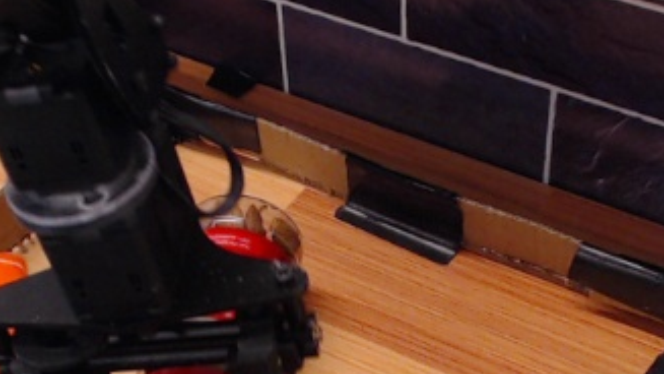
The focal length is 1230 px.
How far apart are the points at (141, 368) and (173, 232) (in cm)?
4.6
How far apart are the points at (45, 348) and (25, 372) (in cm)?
1.0
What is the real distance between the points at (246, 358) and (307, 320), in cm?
2.2
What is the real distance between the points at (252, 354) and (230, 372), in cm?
0.9
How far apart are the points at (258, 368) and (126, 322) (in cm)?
3.9
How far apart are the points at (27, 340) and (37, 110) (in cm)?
9.1
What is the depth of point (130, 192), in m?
0.313
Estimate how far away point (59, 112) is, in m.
0.295
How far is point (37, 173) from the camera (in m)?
0.310
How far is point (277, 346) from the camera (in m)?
0.357
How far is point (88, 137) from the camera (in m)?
0.300
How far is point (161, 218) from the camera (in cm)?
34.2
